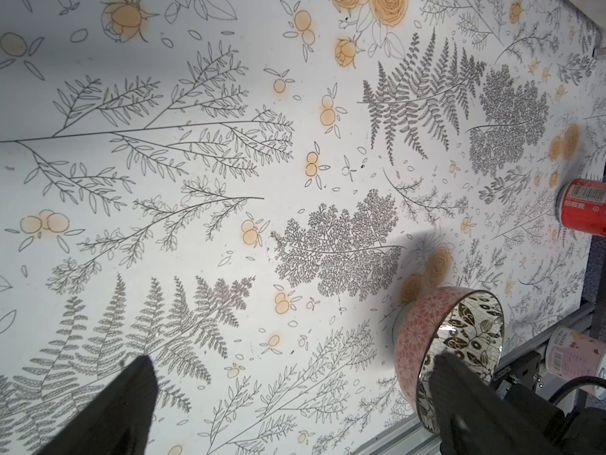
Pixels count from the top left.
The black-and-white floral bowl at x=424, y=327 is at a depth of 0.254 m.
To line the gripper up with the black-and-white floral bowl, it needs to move 0.105 m to the right.
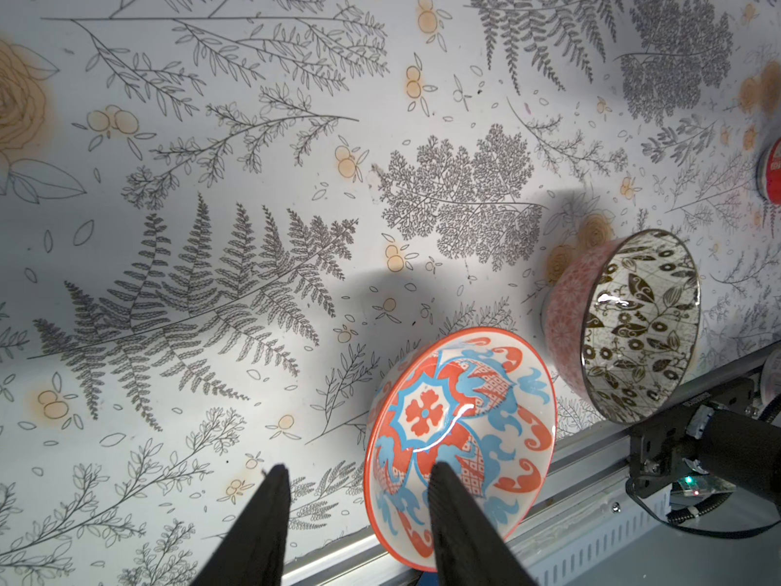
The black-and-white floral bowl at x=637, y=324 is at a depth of 0.252 m.
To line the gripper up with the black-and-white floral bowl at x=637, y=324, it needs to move 0.216 m to the right.
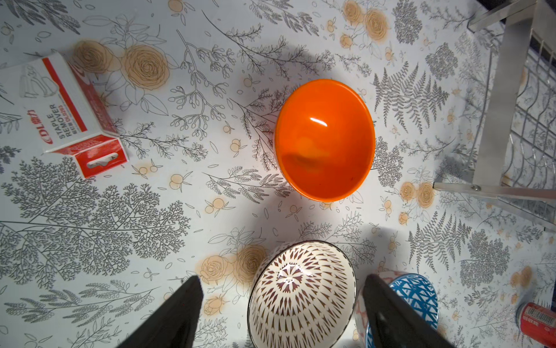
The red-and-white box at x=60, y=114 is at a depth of 0.146 m.
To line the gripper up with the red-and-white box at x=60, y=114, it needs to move 0.165 m to the left.
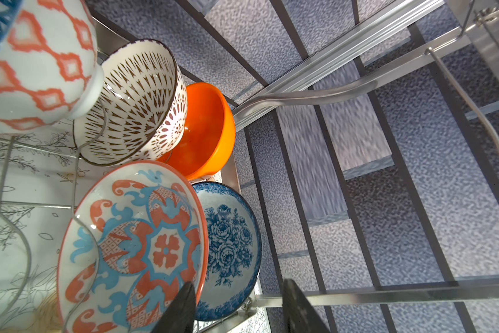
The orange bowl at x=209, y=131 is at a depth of 0.246 m.
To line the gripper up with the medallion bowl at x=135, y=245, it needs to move 0.087 m to the left.
